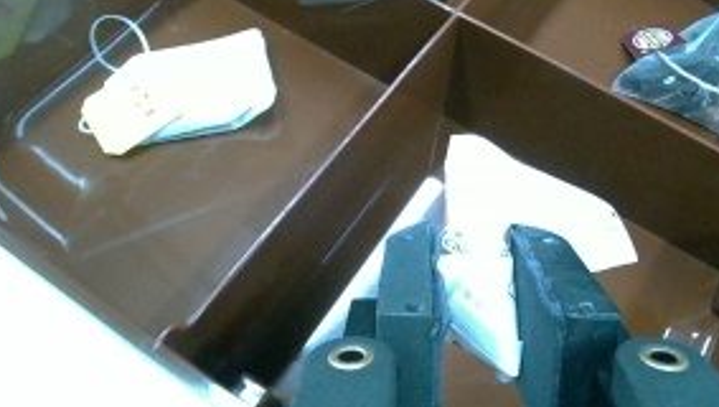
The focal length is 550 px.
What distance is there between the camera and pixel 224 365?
0.15 m

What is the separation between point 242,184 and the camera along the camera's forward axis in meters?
0.20

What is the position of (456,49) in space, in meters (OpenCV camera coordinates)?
(0.032, -0.050, 0.180)

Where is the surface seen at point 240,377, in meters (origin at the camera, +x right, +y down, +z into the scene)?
(-0.034, 0.050, 0.159)

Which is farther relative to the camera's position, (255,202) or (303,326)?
(255,202)

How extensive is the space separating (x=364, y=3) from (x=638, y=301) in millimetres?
137

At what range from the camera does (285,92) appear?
215 mm

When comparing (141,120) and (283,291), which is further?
(141,120)

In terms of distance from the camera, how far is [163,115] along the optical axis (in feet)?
0.67

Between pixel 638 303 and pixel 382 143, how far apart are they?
100 mm

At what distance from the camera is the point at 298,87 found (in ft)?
0.71

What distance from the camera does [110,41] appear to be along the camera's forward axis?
22.5 centimetres

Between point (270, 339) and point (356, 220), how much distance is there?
0.05m

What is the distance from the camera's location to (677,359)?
6.4 centimetres

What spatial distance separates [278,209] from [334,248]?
2.8 centimetres

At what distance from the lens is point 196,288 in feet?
0.59

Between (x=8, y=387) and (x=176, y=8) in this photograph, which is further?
(x=176, y=8)
